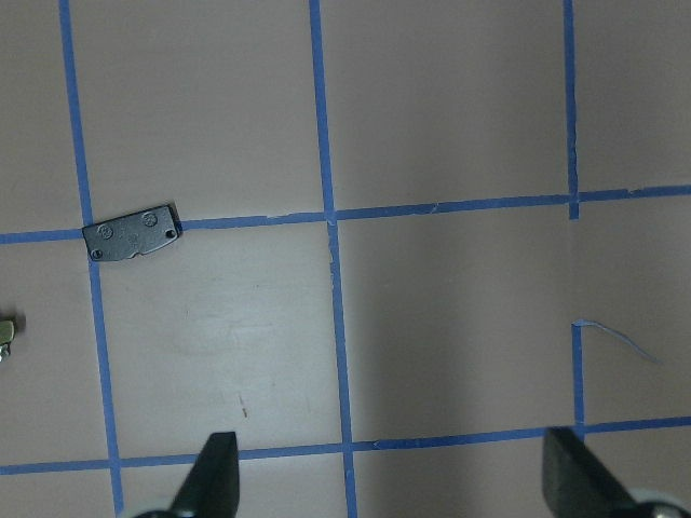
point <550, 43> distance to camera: 487 mm
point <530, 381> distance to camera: 516 mm
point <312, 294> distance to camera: 506 mm
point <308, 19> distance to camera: 482 mm
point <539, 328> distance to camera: 511 mm
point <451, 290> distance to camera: 507 mm
